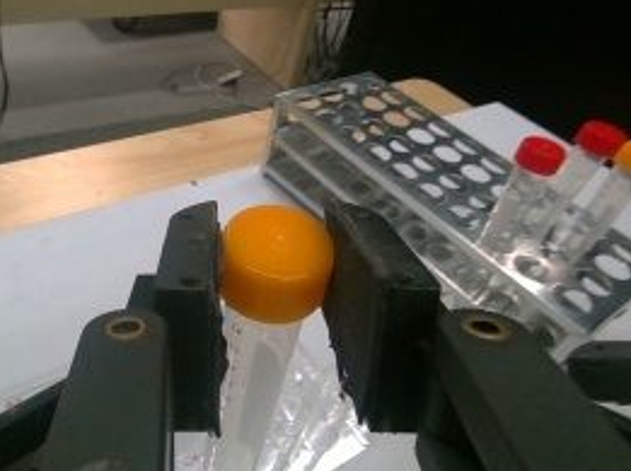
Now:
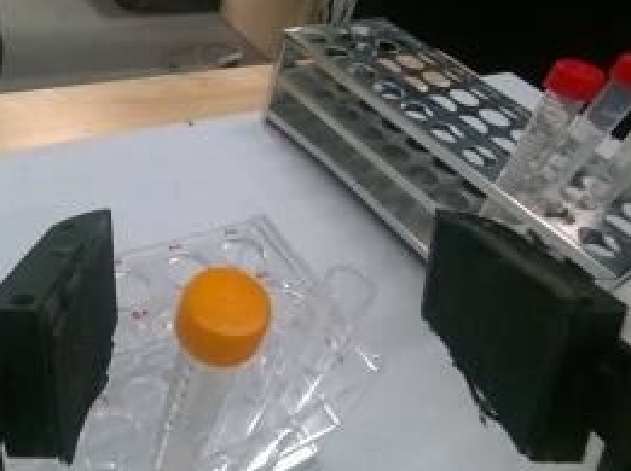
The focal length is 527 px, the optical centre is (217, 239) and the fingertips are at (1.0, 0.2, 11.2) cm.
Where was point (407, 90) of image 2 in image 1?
[392, 149]
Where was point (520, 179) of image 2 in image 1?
[500, 237]
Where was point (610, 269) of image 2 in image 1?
[582, 325]
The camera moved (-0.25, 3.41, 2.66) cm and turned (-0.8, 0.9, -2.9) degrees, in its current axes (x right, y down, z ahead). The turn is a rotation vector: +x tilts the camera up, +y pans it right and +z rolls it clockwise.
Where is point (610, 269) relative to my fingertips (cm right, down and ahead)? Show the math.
Same point in image 1: (582, 325)
Lens distortion: small
Corrected for the turn = (582, 325) rotated by (0.8, -0.9, 2.9) degrees = (564, 334)
Shift in y = 334 - 269 = 65 px
Pixels from centre = 334 - 239 = 95 px
Depth = (focal length × move down - pixels from centre × move ahead) / shift = (527 × 3.41 - 95 × 2.66) / 65 = (1797.07 - 252.7) / 65 = 1544.37 / 65 = 23.8 cm
Right of the camera ≈ 18.0 cm
Down from the camera ≈ 1.4 cm
From the fingertips = (right, down, depth) - fingertips = (18.0, 1.4, 23.8) - (1.0, 0.2, 11.2) = (17.0, 1.2, 12.6) cm
Between the fingers? no
